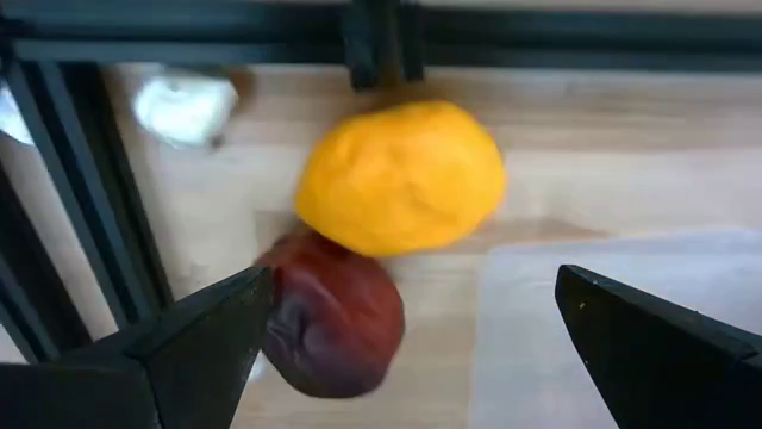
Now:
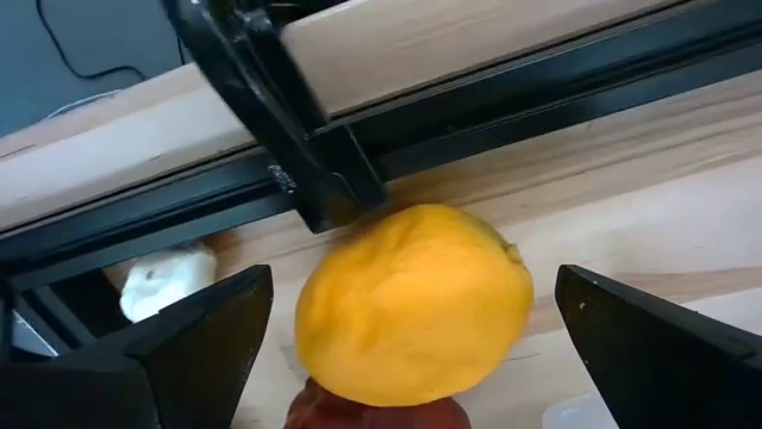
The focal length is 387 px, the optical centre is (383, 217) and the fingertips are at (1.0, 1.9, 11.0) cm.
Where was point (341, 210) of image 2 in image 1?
[388, 75]
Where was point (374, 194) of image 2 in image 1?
[417, 72]
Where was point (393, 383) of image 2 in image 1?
[387, 224]
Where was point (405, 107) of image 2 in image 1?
[476, 11]
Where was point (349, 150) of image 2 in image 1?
[413, 26]
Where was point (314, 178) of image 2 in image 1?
[380, 37]
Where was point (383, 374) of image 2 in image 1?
[383, 214]
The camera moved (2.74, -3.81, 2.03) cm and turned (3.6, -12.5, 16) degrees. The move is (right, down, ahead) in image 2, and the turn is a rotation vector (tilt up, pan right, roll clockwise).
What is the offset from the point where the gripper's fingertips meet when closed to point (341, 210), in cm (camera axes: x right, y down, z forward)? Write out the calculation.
Match in image 1: (388, 75)
Lens distortion: small
With the camera's turn undone = (388, 75) rotated by (-3.6, 12.5, -16) degrees = (436, 92)
Disparity in y = 92 - 210 = -118 px
Pixels from centre = 92 - 217 = -125 px
Depth = (focal length * move down - pixels from centre * move ahead) / disparity = (387 * (-3.81) - (-125) * 2.03) / (-118) = (-1474.47 - (-253.75)) / (-118) = -1220.72 / (-118) = 10.3 cm
Right of the camera = (x - centre x) * depth / focal length = (341 - 383) * 10.3 / 387 = -1.1 cm
Down from the camera = (y - centre y) * depth / focal length = (210 - 217) * 10.3 / 387 = -0.2 cm
From the fingertips = (right, down, depth) - fingertips = (-1.1, -0.2, 10.3) - (1.0, 1.9, 11.0) = (-2.1, -2.1, -0.7) cm
Would closing now pinch that exact spot? no
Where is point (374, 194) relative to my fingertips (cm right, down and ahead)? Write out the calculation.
Match in image 1: (417, 72)
Lens distortion: small
With the camera's turn undone = (417, 72) rotated by (-3.6, 12.5, -16) degrees = (463, 79)
Disparity in y = 79 - 194 = -115 px
Pixels from centre = 79 - 217 = -138 px
Depth = (focal length * move down - pixels from centre * move ahead) / disparity = (387 * (-3.81) - (-138) * 2.03) / (-115) = (-1474.47 - (-280.14)) / (-115) = -1194.33 / (-115) = 10.4 cm
Right of the camera = (x - centre x) * depth / focal length = (374 - 383) * 10.4 / 387 = -0.2 cm
Down from the camera = (y - centre y) * depth / focal length = (194 - 217) * 10.4 / 387 = -0.6 cm
From the fingertips = (right, down, depth) - fingertips = (-0.2, -0.6, 10.4) - (1.0, 1.9, 11.0) = (-1.2, -2.5, -0.6) cm
Would closing now pinch that exact spot? no
